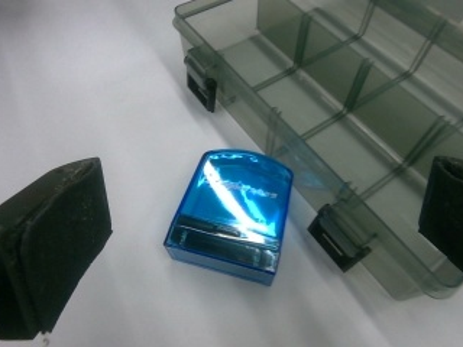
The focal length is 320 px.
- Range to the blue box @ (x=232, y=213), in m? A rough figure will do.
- 0.15 metres
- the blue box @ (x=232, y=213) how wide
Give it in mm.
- 50 millimetres
